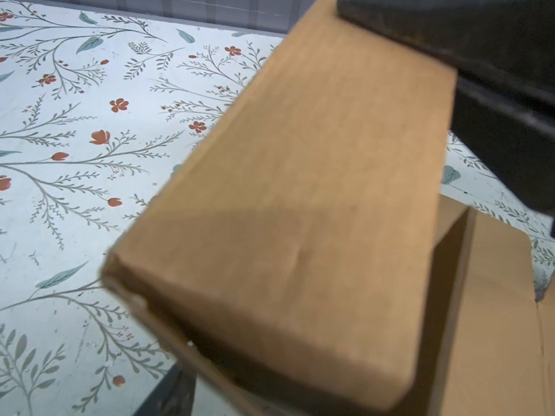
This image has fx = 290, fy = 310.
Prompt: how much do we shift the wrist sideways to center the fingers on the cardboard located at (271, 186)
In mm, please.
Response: left by 2 mm

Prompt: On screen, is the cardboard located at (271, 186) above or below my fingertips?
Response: above

